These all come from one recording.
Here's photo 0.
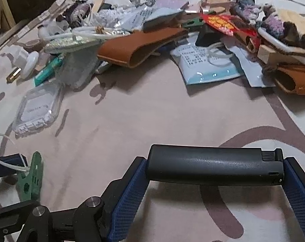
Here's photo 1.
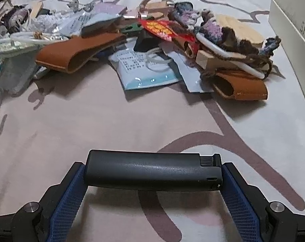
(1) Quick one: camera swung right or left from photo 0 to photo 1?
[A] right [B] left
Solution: A
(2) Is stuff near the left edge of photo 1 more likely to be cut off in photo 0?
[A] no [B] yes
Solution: A
